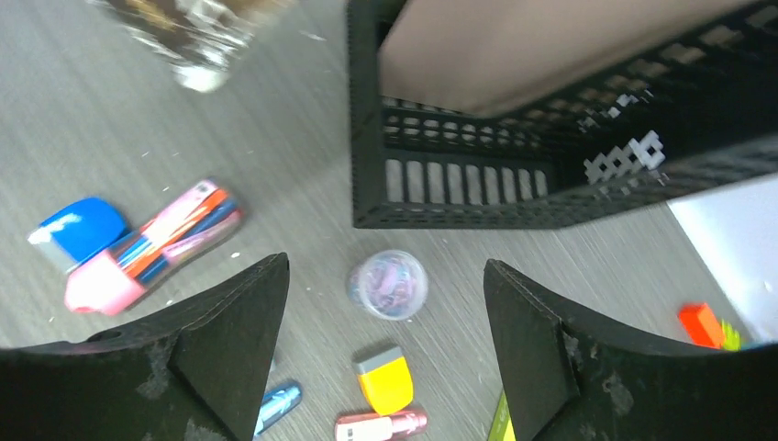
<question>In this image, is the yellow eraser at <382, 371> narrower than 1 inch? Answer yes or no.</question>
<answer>no</answer>
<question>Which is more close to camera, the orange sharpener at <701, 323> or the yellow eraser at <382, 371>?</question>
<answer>the yellow eraser</answer>
